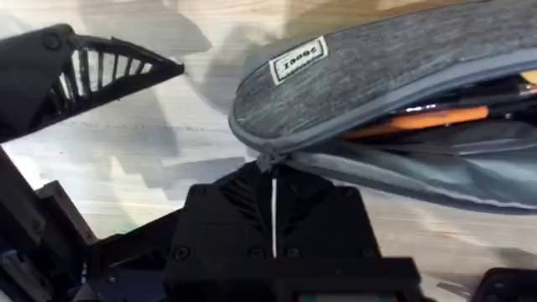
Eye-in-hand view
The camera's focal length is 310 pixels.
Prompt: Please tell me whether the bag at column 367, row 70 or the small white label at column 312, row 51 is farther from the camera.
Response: The small white label.

